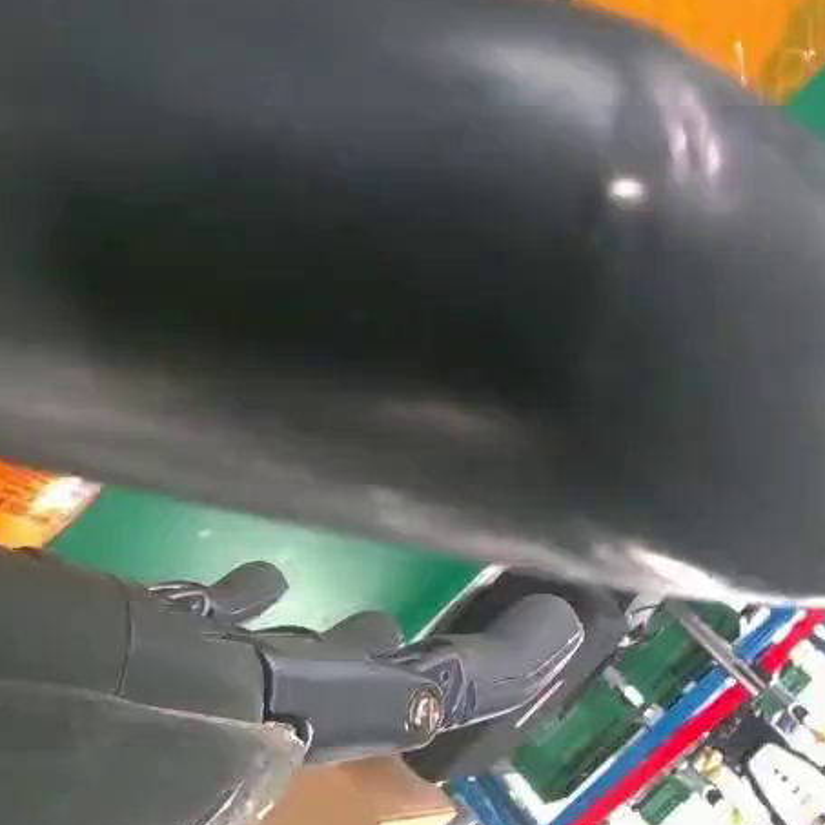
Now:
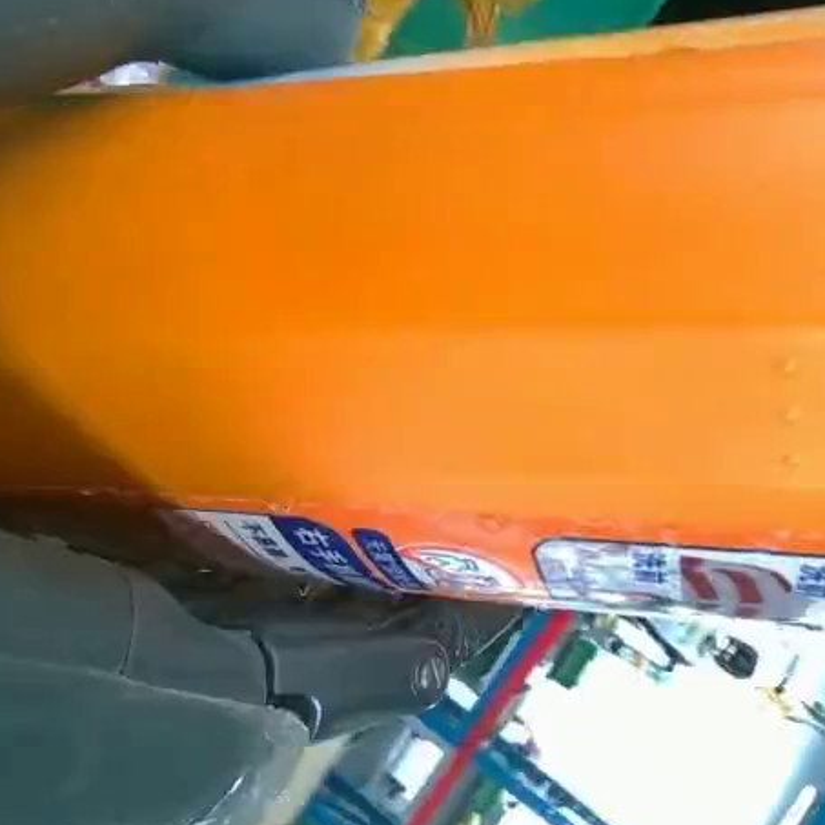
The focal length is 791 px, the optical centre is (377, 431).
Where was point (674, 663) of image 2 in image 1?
out of view
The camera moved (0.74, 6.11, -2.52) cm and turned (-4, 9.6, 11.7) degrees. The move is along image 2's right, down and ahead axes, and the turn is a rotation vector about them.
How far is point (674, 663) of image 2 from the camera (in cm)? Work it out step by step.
Match in image 1: out of view, so can't triangulate
Depth ≈ 442.1 cm
